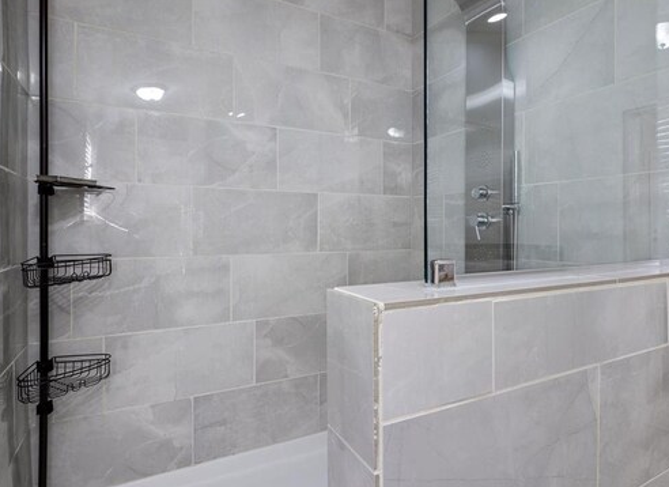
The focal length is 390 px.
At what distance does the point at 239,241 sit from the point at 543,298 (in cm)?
112

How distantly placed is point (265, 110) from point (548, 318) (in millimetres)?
1252

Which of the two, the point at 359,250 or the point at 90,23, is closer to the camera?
the point at 90,23

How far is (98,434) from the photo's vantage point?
4.43ft

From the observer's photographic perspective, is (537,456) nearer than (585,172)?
Yes

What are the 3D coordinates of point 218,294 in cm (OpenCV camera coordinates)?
(-43, 19, 148)

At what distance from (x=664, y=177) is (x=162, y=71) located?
1544 millimetres

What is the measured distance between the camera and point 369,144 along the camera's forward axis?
68.0 inches

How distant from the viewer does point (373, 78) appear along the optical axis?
172 cm

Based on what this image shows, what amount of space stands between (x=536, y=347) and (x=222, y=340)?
3.78ft

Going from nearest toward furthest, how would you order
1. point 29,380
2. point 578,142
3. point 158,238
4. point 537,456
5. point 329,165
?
point 537,456
point 578,142
point 29,380
point 158,238
point 329,165

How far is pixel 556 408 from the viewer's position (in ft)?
2.19

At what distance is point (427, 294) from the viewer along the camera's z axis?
55 centimetres

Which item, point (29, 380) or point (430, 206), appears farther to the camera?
point (29, 380)

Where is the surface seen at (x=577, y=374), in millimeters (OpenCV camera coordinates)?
(406, 218, 684)

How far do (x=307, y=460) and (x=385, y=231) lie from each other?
98cm

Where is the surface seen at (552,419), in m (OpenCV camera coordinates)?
(0.35, 0.28, 0.66)

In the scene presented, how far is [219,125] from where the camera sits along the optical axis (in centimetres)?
145

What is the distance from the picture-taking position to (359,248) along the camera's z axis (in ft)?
5.66

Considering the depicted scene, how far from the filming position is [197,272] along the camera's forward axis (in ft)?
4.74

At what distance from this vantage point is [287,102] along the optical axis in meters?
1.56

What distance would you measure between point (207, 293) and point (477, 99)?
3.66ft

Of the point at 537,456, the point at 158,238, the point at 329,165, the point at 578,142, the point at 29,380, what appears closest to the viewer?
the point at 537,456
